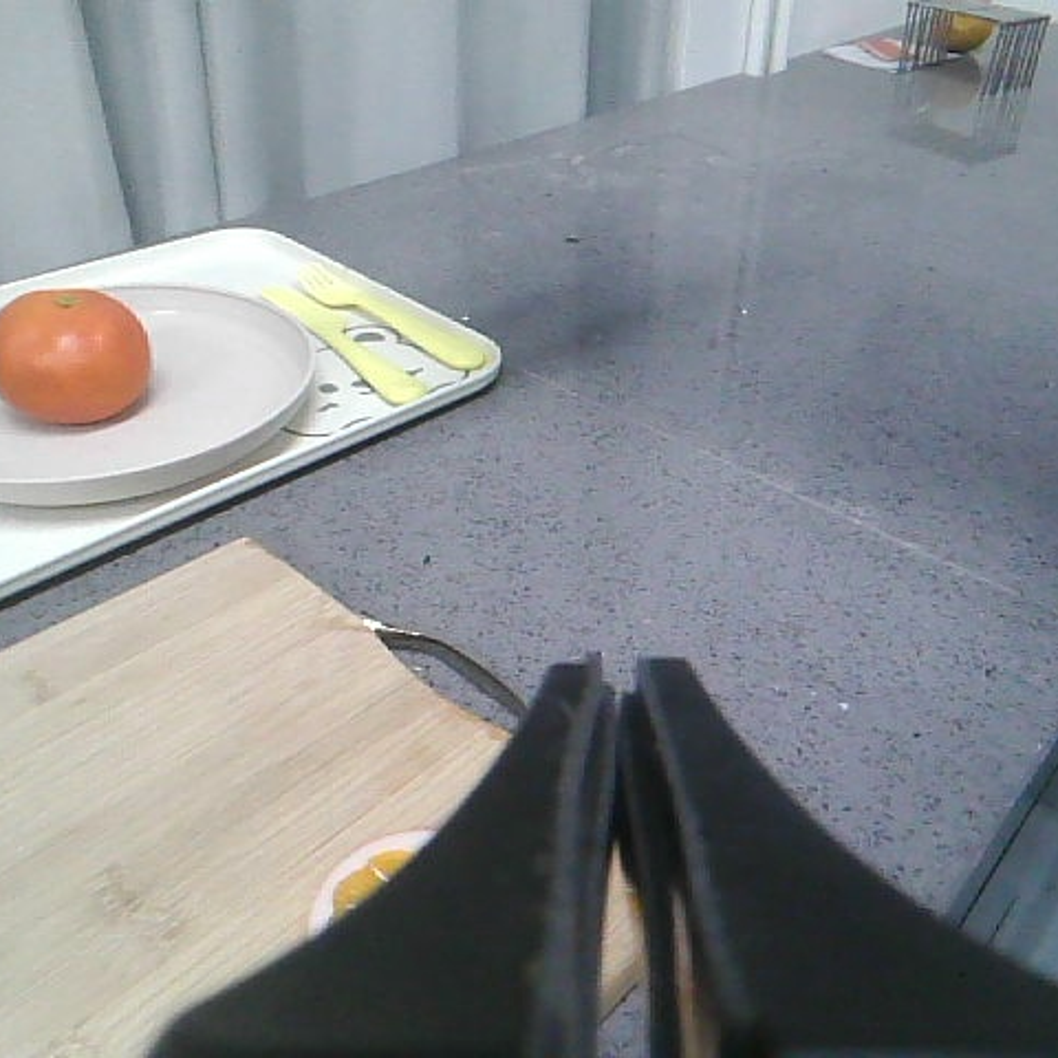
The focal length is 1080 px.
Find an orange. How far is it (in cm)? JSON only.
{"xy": [65, 351], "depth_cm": 49.5}
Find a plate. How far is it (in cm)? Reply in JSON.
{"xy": [234, 362], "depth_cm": 59.1}
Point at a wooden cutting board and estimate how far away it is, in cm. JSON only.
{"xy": [142, 787], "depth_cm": 34.1}
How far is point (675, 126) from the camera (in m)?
1.032
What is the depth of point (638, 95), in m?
1.113
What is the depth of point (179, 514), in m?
0.471
